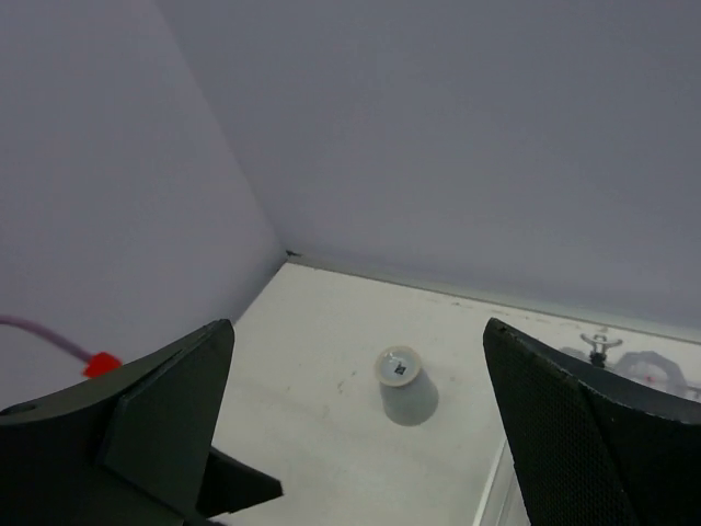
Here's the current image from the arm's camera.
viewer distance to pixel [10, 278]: 58.8 cm.
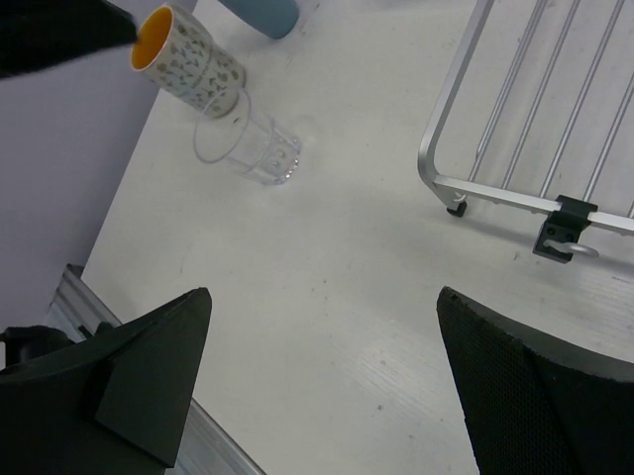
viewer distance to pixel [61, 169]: 63.6 cm.
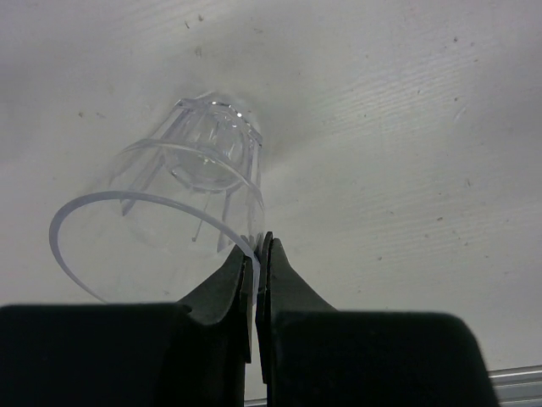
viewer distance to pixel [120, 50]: 18.1 cm.
